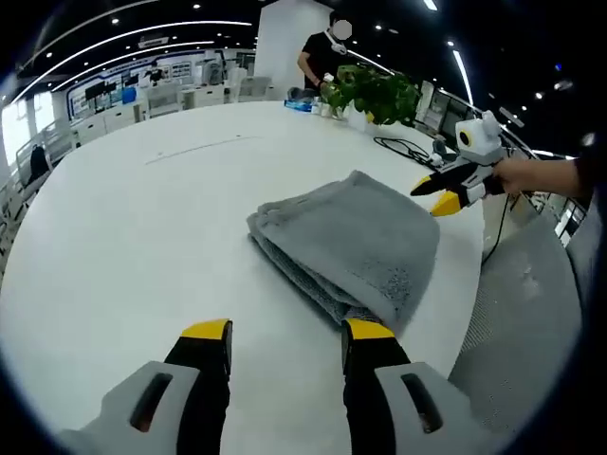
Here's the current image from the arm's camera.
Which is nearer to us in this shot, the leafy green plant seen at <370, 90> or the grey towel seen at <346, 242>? Closer: the grey towel
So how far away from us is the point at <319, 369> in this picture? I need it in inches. It's 5.0 inches away.
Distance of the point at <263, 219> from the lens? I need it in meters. 0.195 meters or so.
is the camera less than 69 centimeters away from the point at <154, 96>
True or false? false
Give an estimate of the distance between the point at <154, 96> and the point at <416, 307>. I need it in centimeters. 289.2 centimeters
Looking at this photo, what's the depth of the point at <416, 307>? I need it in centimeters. Around 17.6 centimeters.
